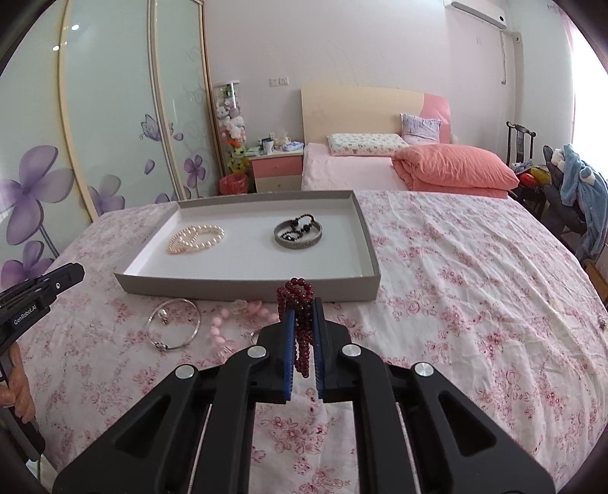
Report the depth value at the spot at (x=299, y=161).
73.8 in

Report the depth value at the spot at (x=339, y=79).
68.2 in

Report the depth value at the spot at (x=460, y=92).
63.9 in

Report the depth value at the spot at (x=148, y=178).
46.1 in

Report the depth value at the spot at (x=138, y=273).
11.0 in

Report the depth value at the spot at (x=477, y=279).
9.1 in

